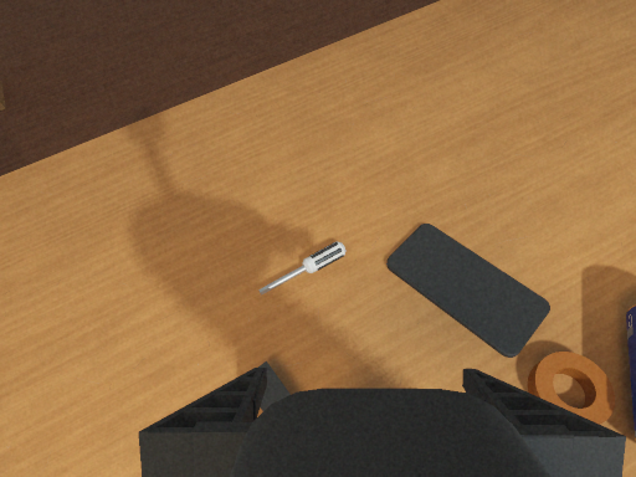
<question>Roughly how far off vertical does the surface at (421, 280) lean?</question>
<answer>88°.</answer>
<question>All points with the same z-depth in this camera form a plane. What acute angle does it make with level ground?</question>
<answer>33°.</answer>
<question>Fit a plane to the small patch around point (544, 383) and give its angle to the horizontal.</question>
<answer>0°.</answer>
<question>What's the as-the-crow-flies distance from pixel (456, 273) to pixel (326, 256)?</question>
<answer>131 mm.</answer>
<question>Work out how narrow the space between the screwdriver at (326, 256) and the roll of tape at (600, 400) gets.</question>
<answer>199 mm.</answer>
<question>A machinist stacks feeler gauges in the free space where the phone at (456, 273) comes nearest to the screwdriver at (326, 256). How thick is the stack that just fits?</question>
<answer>44 mm.</answer>
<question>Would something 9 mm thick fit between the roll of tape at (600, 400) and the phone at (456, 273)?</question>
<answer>Yes.</answer>
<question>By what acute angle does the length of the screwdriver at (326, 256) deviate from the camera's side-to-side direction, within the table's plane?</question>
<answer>30°.</answer>
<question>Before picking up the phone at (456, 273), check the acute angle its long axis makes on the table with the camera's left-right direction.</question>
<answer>44°.</answer>
